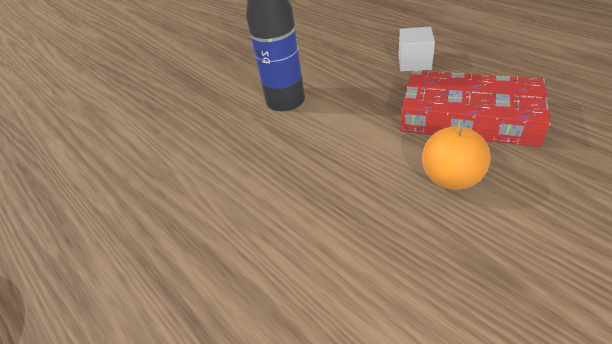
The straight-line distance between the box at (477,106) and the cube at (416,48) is 15.7 cm.
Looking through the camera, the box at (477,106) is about 49.3 cm away.
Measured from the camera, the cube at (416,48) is 60.2 cm away.
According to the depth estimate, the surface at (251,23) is 51.1 cm from the camera.
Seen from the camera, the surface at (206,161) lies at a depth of 53.9 cm.
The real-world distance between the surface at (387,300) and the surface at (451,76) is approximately 32.1 cm.
